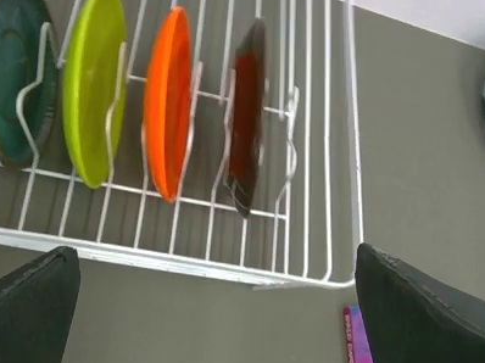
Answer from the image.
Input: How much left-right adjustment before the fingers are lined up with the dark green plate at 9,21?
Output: 143mm left
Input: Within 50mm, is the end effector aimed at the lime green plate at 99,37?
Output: nope
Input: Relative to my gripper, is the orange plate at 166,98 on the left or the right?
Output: left
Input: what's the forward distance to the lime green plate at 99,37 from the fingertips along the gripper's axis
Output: 216mm
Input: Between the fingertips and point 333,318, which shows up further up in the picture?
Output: the fingertips
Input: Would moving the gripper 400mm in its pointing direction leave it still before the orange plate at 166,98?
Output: nope
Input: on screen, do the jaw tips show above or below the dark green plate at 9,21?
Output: below
